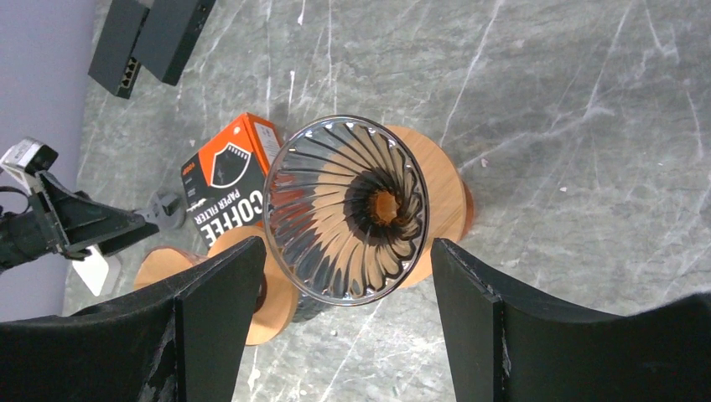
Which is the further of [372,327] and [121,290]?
[121,290]

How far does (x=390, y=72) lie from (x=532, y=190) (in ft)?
0.669

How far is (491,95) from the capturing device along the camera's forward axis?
0.370 metres

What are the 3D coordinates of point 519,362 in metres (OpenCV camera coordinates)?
(0.030, 0.031, 0.068)

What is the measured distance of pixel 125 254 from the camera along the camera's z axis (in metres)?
0.638

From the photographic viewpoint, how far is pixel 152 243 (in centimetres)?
60.5

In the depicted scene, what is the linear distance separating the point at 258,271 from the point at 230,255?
2.8cm

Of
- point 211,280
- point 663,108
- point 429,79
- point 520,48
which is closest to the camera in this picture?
point 211,280

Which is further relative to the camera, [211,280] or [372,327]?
[372,327]

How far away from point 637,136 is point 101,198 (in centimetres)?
81.4

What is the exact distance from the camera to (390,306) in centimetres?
41.3

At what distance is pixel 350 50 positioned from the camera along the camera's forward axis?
1.458 ft

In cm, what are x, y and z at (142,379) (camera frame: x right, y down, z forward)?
(-4.1, 3.4, 6.7)

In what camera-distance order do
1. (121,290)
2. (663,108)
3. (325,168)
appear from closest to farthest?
(325,168) < (663,108) < (121,290)

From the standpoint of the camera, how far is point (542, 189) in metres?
0.347

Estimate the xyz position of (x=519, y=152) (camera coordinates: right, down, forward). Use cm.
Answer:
(15.5, -4.7, 35.7)

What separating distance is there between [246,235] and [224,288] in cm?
27.2

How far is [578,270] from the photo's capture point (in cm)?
33.2

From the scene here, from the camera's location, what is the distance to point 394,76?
41.8 centimetres

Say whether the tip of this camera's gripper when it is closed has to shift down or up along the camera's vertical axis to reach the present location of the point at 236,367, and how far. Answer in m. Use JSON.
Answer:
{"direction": "down", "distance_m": 0.035}

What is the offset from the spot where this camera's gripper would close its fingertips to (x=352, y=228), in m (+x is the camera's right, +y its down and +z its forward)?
(-0.001, 0.003, 0.120)

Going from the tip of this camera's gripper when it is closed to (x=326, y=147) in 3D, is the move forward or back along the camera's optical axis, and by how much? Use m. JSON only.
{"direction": "forward", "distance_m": 0.081}

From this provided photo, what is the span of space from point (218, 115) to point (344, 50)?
22.3 cm

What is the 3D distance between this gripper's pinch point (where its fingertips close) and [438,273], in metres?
0.038

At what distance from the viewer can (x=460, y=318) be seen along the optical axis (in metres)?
0.107

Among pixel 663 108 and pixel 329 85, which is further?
pixel 329 85

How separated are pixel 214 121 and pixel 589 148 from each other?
1.598 ft
